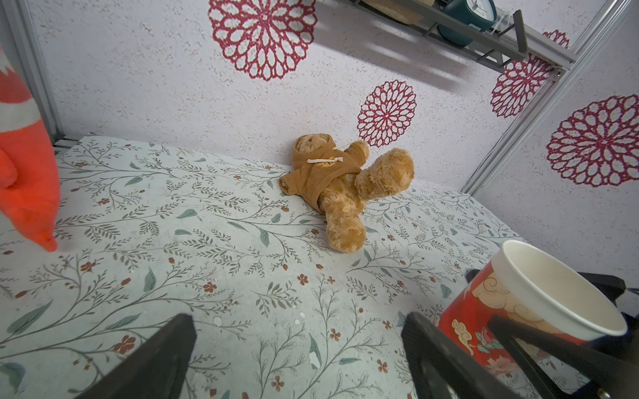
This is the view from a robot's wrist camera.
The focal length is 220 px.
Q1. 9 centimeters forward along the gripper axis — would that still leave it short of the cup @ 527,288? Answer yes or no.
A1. no

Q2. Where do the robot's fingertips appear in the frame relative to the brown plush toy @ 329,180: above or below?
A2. below

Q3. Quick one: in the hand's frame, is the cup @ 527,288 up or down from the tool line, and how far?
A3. 5.7 centimeters down

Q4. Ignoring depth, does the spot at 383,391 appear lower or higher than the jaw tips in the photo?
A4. lower

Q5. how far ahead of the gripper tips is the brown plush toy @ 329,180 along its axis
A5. 32.5 centimeters

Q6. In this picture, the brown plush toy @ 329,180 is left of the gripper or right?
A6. right

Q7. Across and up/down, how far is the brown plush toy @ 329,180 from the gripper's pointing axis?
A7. 4.8 centimeters right, 7.4 centimeters down

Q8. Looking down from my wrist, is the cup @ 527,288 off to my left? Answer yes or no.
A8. no

